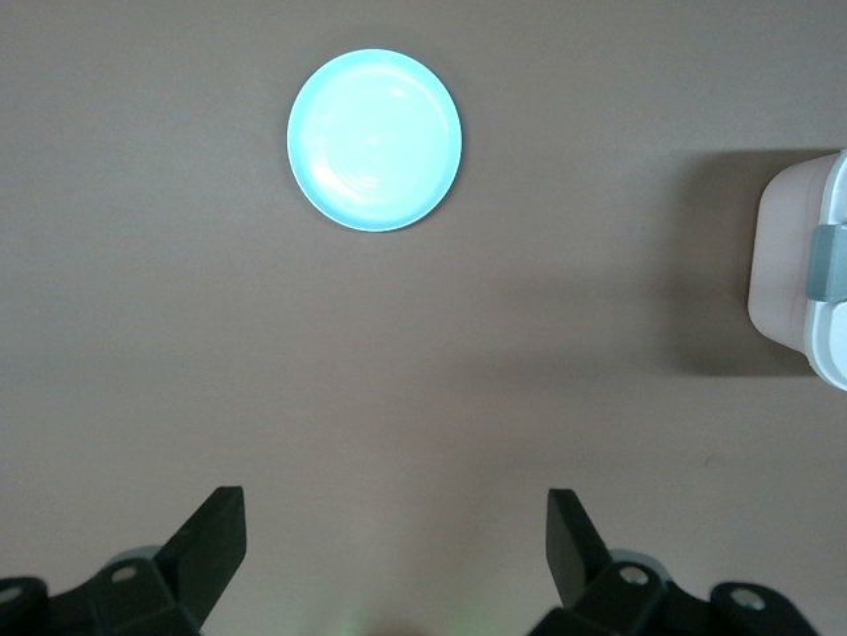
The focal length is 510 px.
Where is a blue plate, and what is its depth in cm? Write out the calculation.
Pixel: (375, 129)
Endpoints: (374, 49), (374, 231)
Size in the image = 231 - 49 = 182 px
Physical size ≈ 18.7 cm
Distance = focal length * physical size / size in the image = 510 * 18.7 / 182 = 52.4 cm
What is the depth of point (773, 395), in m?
0.615
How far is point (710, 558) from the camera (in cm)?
65.8
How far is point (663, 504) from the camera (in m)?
0.644
